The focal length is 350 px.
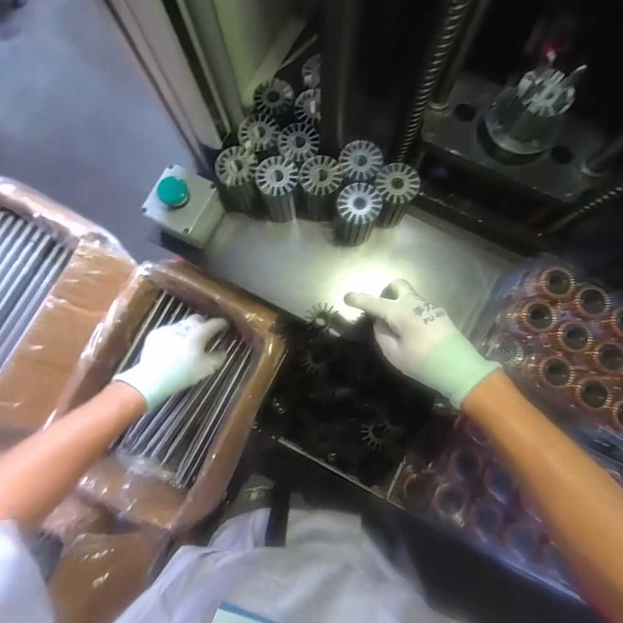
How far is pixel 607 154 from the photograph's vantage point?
1.210 feet

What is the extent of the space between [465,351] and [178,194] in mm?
382

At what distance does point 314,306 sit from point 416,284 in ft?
0.491

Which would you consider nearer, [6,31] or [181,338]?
[181,338]

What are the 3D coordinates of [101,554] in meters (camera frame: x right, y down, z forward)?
(-0.244, 0.283, 0.413)

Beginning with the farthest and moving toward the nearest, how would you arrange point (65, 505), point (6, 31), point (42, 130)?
1. point (6, 31)
2. point (42, 130)
3. point (65, 505)

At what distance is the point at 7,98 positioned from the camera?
4.728 feet

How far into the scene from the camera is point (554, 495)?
287mm

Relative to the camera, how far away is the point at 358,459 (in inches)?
18.52

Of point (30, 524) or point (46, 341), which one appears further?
point (46, 341)

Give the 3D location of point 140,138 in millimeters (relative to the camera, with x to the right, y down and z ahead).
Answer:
(-661, -669, 1369)

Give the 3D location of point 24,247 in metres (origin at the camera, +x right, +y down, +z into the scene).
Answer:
(-0.423, -0.094, 0.523)

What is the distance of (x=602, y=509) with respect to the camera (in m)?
0.268

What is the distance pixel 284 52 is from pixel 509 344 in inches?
21.35

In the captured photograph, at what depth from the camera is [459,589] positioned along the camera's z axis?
0.565 meters

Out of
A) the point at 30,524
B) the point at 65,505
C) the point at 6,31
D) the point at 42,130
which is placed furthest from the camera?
the point at 6,31

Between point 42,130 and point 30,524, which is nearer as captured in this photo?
point 30,524

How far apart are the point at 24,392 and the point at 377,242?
0.532m

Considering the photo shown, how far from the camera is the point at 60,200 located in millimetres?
1345

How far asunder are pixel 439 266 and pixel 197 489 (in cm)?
43.8

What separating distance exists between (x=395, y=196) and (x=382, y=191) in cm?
1.7

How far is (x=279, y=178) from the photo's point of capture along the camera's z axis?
44.5 cm

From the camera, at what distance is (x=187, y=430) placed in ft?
1.823
